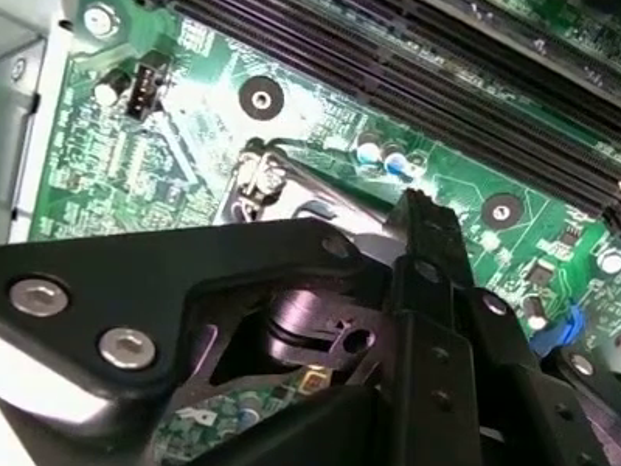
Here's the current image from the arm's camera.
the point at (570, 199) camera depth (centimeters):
16.7
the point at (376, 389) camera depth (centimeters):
9.0
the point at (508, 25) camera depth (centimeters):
14.0
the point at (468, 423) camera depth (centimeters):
7.9
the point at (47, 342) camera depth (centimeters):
7.0
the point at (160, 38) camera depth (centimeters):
16.4
